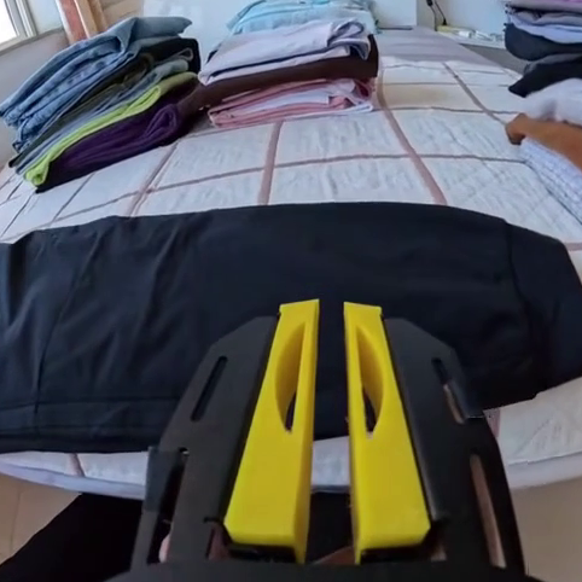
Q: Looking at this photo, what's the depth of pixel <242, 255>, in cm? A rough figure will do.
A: 30
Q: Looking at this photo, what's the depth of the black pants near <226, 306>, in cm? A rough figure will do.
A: 27
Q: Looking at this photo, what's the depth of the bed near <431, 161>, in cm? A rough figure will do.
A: 41
